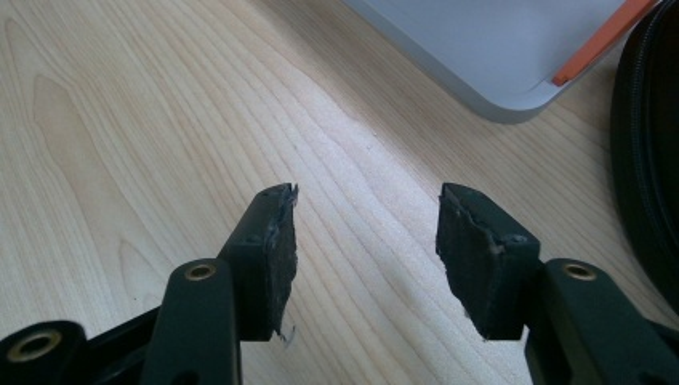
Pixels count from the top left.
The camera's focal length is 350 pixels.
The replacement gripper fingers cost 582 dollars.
Pick the nearer of the surface at [639, 207] and the spot @ [495, 48].

the surface at [639, 207]

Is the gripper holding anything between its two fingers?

No, there is nothing between the two fingers.

Which one is closer up, the surface at [322, 356] or the surface at [442, 69]?

the surface at [322, 356]

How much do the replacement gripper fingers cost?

582 dollars

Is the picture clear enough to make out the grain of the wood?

Yes, the image is clear enough for the wood grain lines to be seen.

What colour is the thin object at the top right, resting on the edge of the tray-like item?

It is orange.

Could you estimate how far the surface at [492, 135] is from the camera?

roughly 17.2 cm

